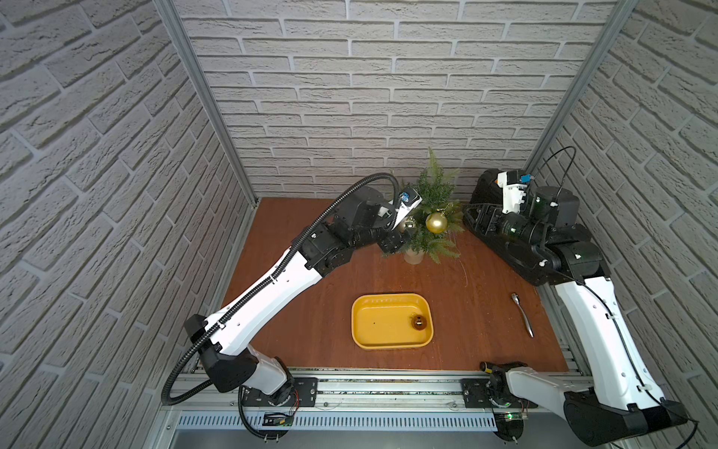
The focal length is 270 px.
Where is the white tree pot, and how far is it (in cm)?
(411, 258), 100.3 cm
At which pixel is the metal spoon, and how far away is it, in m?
(515, 297), 0.921 m
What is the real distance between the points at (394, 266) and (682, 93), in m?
0.845
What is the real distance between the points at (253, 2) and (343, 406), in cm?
111.1
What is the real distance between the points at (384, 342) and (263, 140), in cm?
84.7
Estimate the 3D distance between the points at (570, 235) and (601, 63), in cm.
66.7
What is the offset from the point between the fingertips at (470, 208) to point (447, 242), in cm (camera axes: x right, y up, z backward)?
-1.1, -9.4, -16.1
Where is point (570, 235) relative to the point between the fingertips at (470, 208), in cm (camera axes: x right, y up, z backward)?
10.4, -6.1, 19.3
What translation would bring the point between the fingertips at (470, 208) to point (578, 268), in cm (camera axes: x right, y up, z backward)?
8.3, -11.3, 24.1
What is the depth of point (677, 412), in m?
0.361
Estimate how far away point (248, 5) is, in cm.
72.0
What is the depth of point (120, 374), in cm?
60.8
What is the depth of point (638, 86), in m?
0.679
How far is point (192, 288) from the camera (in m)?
0.848
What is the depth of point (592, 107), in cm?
82.5
